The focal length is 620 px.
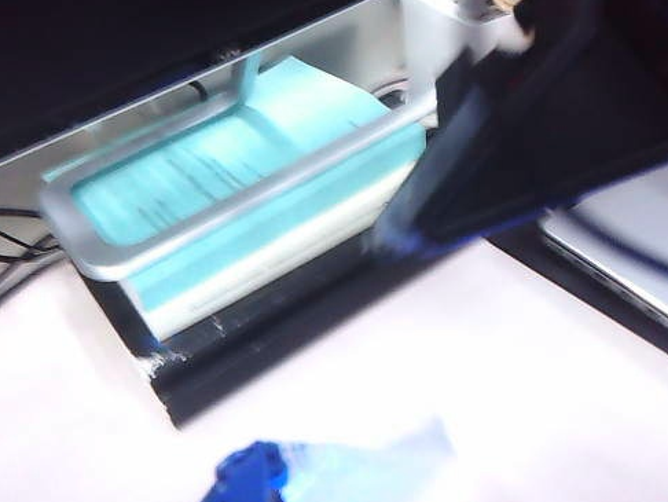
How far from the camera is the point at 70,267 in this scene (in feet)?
1.825

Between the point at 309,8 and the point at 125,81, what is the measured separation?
14.1 centimetres

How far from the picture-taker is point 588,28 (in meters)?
0.143

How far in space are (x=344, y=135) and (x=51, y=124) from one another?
0.207m

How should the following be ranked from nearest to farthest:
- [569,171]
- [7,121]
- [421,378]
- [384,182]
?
[569,171]
[7,121]
[421,378]
[384,182]

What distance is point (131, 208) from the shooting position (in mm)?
444

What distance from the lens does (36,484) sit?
39.7 centimetres

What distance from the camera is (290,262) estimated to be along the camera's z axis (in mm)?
450

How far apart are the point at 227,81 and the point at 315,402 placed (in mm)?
292

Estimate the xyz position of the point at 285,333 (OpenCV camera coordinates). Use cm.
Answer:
(-3.4, 5.8, 43.7)

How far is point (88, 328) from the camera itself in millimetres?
497

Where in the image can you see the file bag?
[366,472]

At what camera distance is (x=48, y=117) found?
0.359 m

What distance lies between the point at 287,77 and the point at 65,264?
263mm

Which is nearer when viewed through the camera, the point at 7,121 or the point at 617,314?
the point at 7,121

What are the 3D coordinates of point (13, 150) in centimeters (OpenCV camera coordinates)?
(-18.5, -5.8, 35.8)

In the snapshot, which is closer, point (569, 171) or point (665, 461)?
point (569, 171)

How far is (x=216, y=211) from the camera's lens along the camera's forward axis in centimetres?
42.3
